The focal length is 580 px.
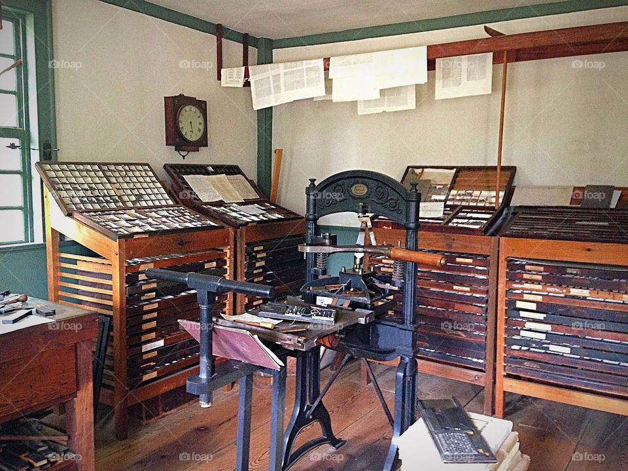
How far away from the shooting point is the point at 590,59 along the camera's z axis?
13.4 ft

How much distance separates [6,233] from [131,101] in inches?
51.9

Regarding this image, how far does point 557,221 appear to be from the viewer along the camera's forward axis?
3.70m

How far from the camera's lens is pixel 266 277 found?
4488mm

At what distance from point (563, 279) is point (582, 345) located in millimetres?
396

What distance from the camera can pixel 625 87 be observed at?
398 cm

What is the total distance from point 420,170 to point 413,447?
8.96ft

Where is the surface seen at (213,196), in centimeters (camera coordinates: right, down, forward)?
(-78, -30, 452)

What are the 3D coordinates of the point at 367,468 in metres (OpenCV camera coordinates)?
(0.29, 1.26, 3.15)

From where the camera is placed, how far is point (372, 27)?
492 cm

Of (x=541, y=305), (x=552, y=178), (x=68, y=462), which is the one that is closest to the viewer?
(x=68, y=462)

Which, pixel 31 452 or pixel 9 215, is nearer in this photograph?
pixel 31 452

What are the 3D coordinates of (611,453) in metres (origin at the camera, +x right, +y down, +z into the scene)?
(1.71, 1.26, 3.37)

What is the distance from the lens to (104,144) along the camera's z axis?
13.6ft

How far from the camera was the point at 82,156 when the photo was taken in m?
3.98

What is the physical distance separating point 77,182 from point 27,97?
618 millimetres

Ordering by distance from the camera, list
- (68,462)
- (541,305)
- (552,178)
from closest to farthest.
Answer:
(68,462) → (541,305) → (552,178)

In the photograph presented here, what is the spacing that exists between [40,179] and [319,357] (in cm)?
209

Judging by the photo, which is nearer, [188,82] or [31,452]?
[31,452]

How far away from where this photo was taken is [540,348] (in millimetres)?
3574

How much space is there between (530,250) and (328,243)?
1351 mm

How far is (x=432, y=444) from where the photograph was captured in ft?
7.59

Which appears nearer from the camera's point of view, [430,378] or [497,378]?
[497,378]
